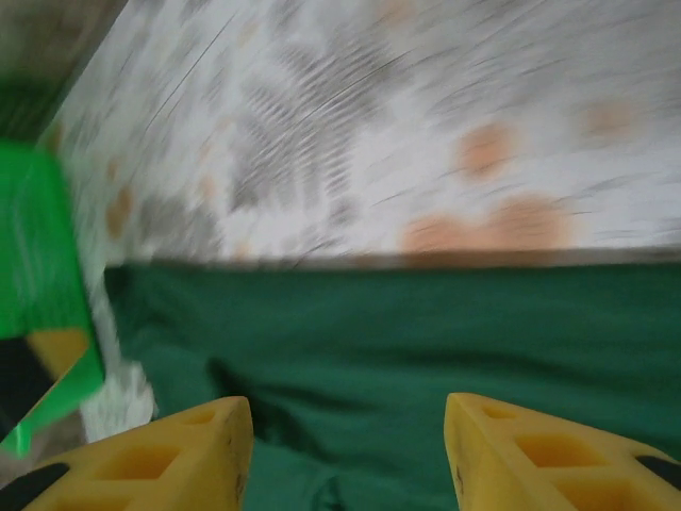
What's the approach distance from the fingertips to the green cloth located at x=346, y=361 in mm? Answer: 119 mm.
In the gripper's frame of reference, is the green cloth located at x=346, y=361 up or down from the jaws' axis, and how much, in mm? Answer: Down by 83 mm.
